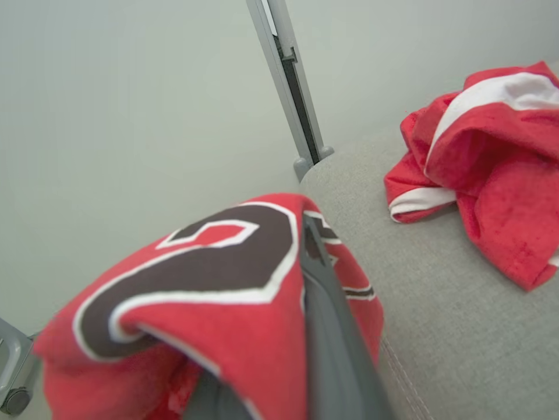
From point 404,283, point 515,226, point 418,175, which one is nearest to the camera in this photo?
point 515,226

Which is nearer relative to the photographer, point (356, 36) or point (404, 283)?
point (404, 283)

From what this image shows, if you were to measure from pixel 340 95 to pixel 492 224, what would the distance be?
580mm

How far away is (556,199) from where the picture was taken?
0.667 feet

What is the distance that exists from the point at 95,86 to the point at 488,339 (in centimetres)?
73.1

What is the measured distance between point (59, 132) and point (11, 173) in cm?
14.4

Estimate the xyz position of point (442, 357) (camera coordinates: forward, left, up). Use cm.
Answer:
(19.4, -11.5, -10.5)

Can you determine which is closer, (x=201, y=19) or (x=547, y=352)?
(x=547, y=352)

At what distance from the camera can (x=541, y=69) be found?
0.219 meters

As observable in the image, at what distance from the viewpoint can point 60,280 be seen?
0.770 meters

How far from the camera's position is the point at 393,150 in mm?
407

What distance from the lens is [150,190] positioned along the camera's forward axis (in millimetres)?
710

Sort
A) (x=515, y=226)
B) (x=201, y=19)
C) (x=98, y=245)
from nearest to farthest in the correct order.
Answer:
(x=515, y=226) < (x=201, y=19) < (x=98, y=245)

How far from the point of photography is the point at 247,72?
631mm

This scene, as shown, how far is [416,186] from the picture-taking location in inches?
10.95

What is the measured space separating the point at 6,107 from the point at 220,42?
0.441 m

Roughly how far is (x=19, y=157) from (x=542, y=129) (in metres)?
0.854

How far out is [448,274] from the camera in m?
0.230

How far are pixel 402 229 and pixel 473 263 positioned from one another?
7.4 centimetres

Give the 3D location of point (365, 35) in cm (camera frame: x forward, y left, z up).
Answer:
(63.9, -19.8, 40.4)

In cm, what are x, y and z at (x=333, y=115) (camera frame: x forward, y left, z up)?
(73.1, -13.9, 24.4)

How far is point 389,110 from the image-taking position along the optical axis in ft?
2.469

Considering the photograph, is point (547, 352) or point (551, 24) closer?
point (547, 352)
